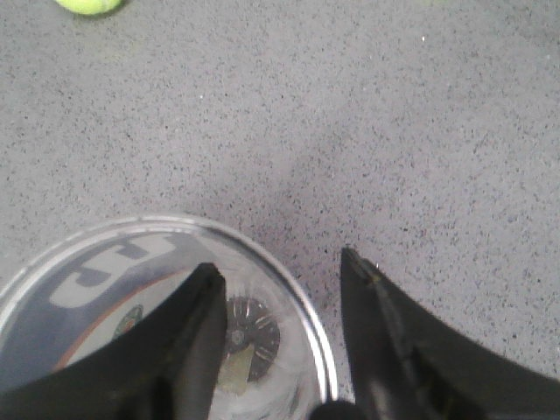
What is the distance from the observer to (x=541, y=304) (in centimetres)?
29.6

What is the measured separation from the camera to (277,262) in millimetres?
306

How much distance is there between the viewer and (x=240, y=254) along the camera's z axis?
1.011ft

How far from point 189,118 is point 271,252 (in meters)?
0.131

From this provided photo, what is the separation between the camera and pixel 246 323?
290 millimetres

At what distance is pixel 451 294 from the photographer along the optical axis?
0.980 feet

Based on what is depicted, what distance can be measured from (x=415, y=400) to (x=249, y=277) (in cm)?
23.1

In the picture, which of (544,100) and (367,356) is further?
(544,100)

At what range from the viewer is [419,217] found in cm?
31.9

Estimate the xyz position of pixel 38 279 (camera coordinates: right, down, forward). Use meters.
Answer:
(-0.165, 0.061, 0.295)

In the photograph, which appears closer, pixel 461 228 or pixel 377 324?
pixel 377 324

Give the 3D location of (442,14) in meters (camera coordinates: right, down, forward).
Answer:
(0.144, -0.157, 0.387)

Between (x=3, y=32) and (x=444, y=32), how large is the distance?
0.391 metres

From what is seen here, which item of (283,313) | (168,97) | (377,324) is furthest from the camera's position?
(168,97)

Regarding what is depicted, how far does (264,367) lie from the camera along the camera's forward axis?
28.4 centimetres

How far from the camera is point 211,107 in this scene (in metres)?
0.354

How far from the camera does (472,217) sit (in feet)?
1.046

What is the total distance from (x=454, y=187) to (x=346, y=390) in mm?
166

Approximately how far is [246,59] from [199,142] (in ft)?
0.284

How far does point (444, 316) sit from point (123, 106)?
292mm

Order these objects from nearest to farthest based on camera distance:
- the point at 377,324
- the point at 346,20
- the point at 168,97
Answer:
1. the point at 377,324
2. the point at 168,97
3. the point at 346,20

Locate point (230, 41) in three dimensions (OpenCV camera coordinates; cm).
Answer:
(-4.4, -13.1, 37.8)
